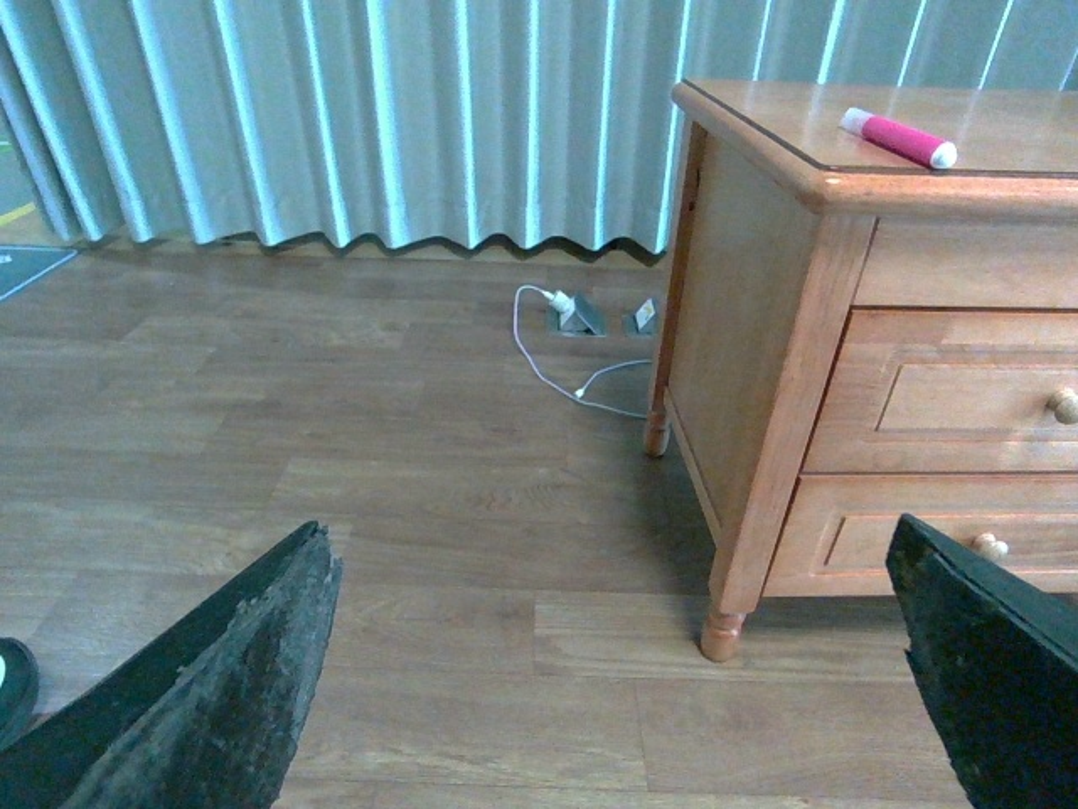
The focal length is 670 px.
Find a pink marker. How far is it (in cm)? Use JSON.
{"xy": [907, 142], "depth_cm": 42.9}
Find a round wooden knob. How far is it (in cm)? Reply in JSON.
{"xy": [1065, 400], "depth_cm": 50.2}
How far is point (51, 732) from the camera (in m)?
0.06
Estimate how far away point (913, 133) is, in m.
0.43
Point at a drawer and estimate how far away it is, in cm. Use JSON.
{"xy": [933, 391], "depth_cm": 50.5}
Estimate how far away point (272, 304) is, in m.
1.41
